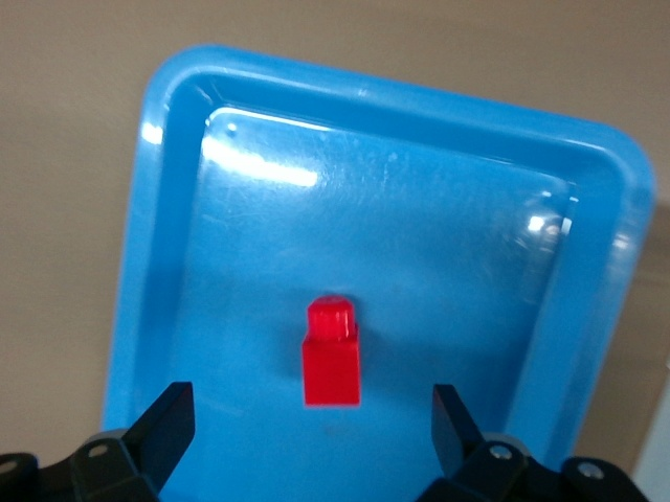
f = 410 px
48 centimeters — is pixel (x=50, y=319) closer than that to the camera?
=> yes
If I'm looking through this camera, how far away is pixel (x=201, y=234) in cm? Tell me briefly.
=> Somewhere near 24.7 centimeters.
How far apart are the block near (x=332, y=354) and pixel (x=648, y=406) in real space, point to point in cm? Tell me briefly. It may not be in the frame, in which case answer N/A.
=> About 20.1 centimeters.
